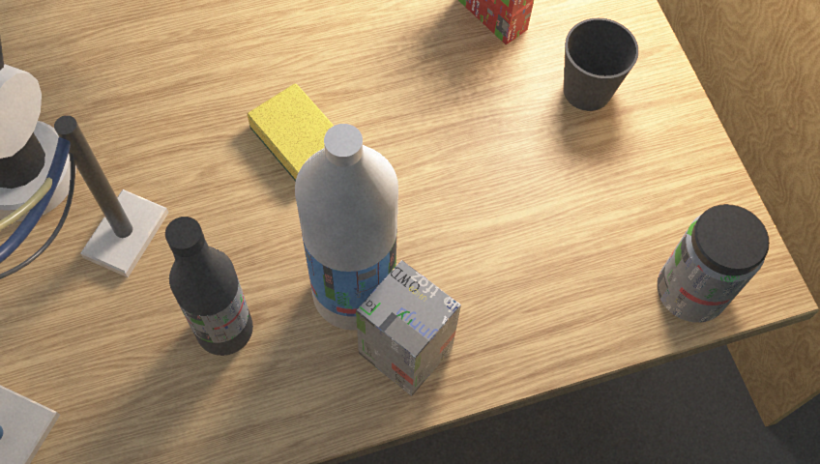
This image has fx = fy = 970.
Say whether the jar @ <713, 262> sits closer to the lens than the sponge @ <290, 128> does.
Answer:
yes
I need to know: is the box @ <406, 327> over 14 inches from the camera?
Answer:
yes
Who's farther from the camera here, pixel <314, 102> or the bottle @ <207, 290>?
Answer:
pixel <314, 102>
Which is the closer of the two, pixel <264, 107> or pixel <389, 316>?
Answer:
pixel <389, 316>
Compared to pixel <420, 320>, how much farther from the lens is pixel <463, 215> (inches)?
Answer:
7.4
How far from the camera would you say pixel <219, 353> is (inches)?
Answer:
39.1
